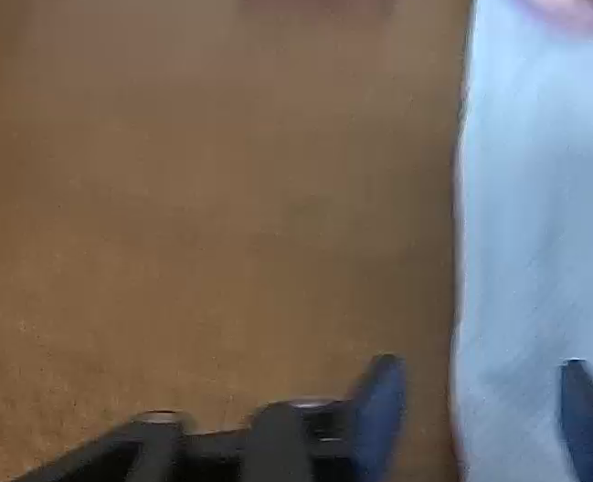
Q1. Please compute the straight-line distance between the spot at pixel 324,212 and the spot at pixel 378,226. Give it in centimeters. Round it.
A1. 2 centimeters

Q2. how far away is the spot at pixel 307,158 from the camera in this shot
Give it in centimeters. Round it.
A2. 28 centimeters

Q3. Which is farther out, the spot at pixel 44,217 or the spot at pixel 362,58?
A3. The spot at pixel 362,58

